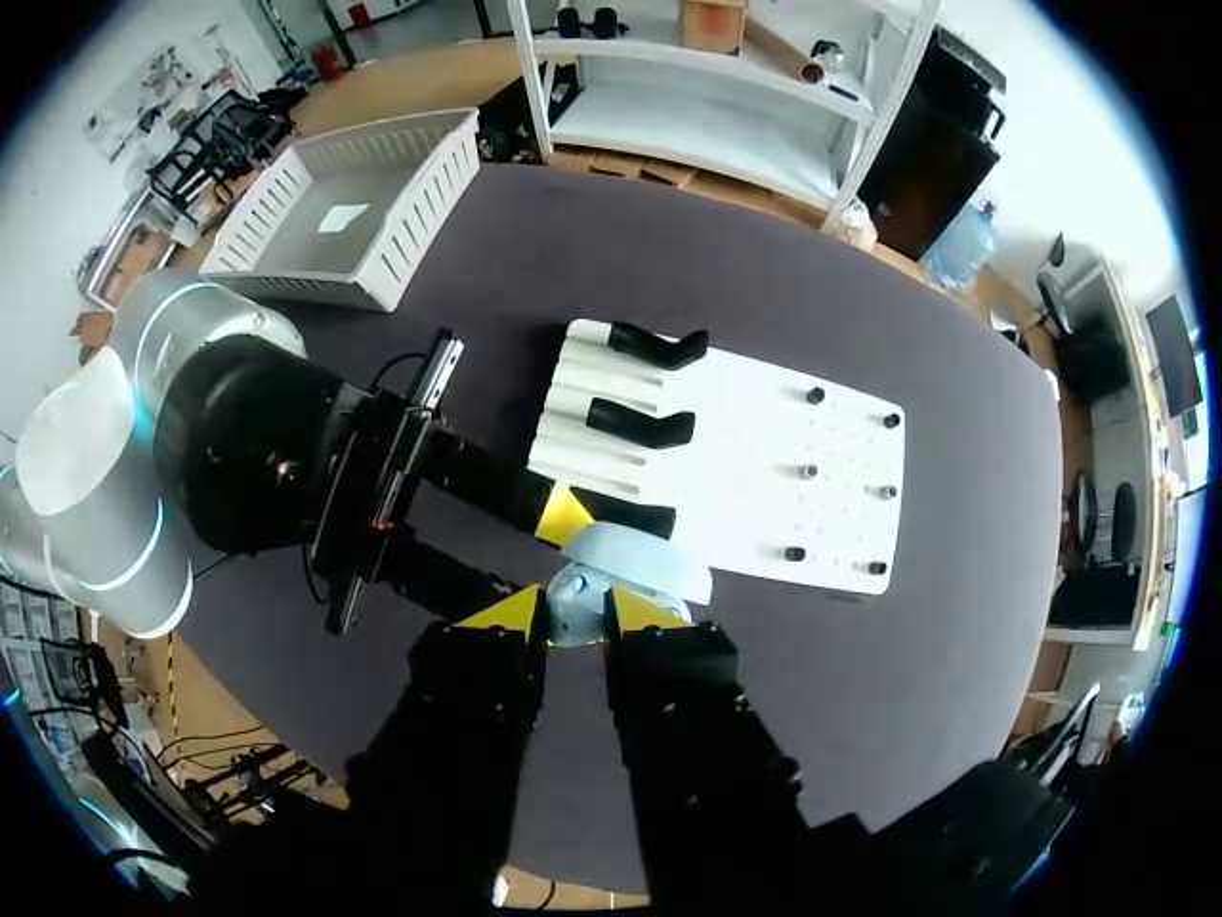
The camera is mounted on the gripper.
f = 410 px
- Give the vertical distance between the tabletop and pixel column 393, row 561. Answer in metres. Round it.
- 0.14 m
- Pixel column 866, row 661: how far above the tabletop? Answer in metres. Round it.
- 0.00 m
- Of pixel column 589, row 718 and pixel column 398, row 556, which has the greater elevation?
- Pixel column 398, row 556
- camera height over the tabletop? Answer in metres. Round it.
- 0.28 m
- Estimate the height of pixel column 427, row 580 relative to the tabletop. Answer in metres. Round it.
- 0.14 m
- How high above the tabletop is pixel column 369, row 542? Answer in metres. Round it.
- 0.15 m
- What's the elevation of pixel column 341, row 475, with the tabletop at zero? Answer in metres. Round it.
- 0.16 m
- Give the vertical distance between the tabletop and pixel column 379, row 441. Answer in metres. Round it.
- 0.16 m
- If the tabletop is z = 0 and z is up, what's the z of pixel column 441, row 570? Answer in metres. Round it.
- 0.14 m
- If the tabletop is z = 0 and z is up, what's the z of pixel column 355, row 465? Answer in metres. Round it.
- 0.16 m
